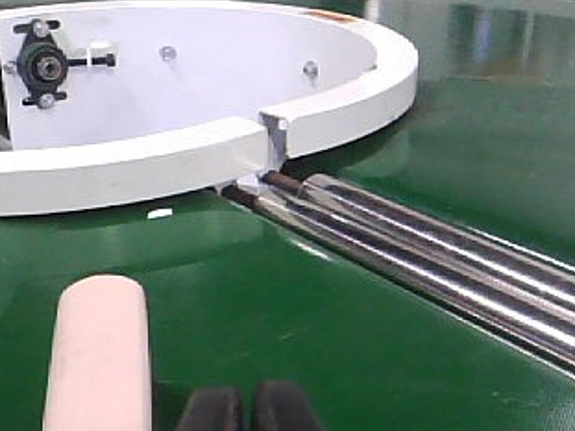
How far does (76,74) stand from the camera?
111.2 centimetres

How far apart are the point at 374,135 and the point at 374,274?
0.262 m

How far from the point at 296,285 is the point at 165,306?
0.076m

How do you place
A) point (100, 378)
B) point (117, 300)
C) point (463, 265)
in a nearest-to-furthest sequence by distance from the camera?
point (100, 378) < point (117, 300) < point (463, 265)

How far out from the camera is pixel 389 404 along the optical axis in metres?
0.418

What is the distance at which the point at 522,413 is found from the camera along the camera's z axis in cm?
41.3

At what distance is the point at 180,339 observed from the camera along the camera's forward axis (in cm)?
47.0

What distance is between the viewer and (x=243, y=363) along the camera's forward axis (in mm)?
449

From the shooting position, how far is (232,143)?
0.648 meters

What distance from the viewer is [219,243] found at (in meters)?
0.577

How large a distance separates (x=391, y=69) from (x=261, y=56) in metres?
0.306

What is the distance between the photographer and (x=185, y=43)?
3.675ft

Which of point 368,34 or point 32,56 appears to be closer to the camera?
point 368,34

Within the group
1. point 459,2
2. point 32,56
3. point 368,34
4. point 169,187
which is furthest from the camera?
point 459,2

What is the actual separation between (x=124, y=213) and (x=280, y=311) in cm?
17.0

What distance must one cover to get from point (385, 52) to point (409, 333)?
45.5 cm

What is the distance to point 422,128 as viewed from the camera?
797 mm

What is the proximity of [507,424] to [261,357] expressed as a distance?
12.0 cm

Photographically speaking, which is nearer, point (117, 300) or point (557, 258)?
point (117, 300)

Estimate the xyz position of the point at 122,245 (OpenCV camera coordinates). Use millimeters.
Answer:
(-103, 19, 572)

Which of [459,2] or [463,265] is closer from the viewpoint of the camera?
[463,265]

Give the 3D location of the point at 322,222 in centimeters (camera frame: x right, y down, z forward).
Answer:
(2.3, 0.5, 60.5)

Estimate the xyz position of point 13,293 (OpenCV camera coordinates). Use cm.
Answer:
(-15.5, 4.4, 51.3)
